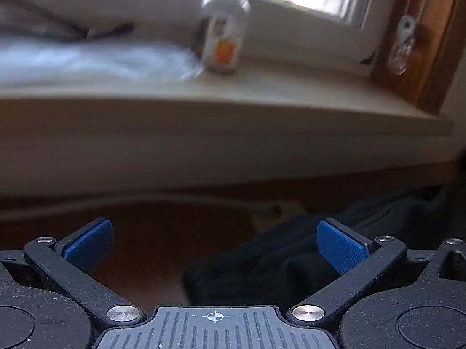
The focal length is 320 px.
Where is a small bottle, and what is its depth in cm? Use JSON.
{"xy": [226, 9], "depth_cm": 25.8}
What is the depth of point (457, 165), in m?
0.570
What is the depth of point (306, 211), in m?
0.311
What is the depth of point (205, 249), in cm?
24.5
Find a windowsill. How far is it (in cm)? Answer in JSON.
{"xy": [268, 97], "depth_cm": 24.7}
